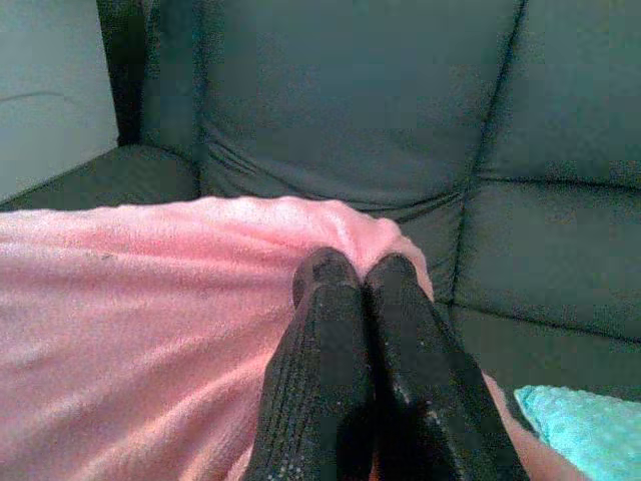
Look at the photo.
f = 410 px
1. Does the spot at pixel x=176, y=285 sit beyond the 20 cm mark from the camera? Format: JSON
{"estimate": false}
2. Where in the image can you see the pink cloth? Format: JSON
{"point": [151, 301]}
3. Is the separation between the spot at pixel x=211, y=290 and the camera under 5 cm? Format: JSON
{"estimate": false}
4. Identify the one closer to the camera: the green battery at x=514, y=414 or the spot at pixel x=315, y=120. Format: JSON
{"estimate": null}
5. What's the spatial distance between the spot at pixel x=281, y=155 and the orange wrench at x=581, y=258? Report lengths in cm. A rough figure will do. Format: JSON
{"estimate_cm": null}
